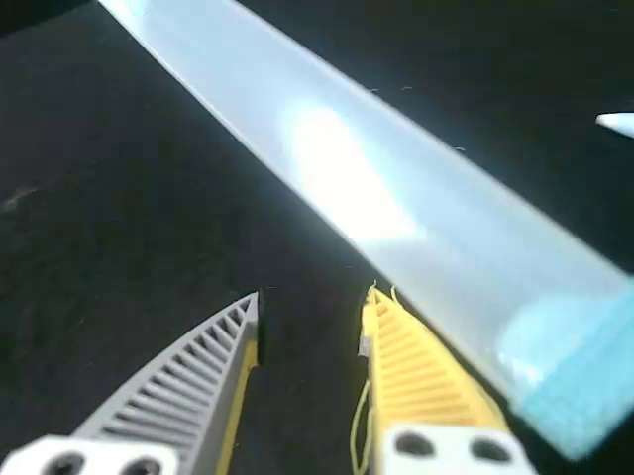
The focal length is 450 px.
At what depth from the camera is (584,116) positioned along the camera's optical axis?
0.233 m

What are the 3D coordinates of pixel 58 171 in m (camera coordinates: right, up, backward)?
(-0.166, 0.041, -0.305)

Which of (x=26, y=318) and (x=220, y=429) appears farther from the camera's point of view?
(x=26, y=318)

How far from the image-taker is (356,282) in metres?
0.210

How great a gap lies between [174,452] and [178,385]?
0.019 meters

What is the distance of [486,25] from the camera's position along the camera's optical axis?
28.4 cm

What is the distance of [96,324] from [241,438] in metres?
0.101

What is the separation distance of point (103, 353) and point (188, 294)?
4.9cm

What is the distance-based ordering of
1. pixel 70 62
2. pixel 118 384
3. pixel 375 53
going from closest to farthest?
1. pixel 118 384
2. pixel 375 53
3. pixel 70 62

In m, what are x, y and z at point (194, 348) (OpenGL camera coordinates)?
(-0.024, -0.026, -0.099)

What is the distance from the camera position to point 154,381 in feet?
0.294

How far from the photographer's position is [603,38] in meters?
0.257

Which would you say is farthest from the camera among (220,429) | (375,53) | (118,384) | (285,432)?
(375,53)

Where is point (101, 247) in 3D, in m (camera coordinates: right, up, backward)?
(-0.117, -0.009, -0.260)

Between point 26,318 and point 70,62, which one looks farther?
point 70,62

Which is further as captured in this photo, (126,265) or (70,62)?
(70,62)

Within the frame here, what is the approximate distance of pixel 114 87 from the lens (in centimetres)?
34.3

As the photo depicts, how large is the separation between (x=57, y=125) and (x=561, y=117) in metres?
0.331

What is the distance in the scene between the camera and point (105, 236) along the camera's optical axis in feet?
0.866

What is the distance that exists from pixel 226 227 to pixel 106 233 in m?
0.075

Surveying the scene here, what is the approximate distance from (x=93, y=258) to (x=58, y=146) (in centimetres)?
11.1

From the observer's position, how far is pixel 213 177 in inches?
10.60

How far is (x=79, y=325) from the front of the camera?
0.235 metres
